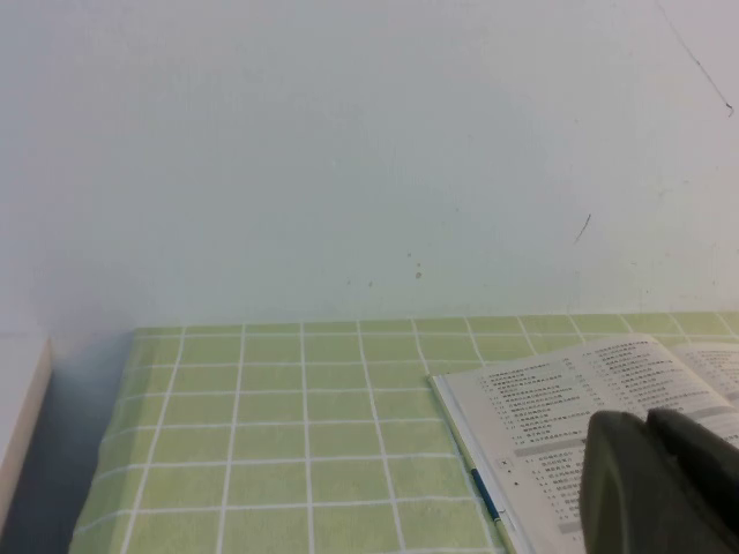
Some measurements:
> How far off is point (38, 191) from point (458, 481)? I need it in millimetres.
383 mm
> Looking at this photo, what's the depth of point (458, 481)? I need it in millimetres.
426 mm
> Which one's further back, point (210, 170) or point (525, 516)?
point (210, 170)
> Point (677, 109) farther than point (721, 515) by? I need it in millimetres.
499 mm
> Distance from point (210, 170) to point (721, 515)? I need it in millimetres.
514 mm
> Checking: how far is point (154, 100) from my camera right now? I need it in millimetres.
526 mm
